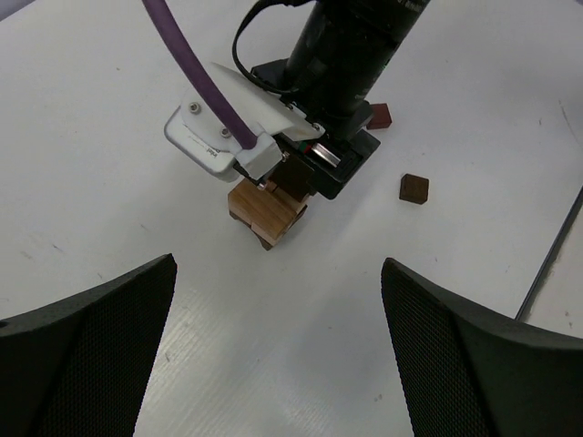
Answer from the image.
### Work out how far point (148, 228) is from the camera's viewpoint.
About 38.0 cm.

### How far is point (54, 24) from where the picture was taken?
About 43.9 cm.

### I need to know: is point (230, 306) over 50 cm from the camera? Write 1 for yes and 0 for no.
0

### What's the depth to point (137, 177)?
About 39.5 cm.

### From where the camera stands, is point (499, 127) or point (56, 201) closer?
Point (56, 201).

### Under 20 cm from the camera, point (116, 336)? Write 1 for yes and 0 for no.
1

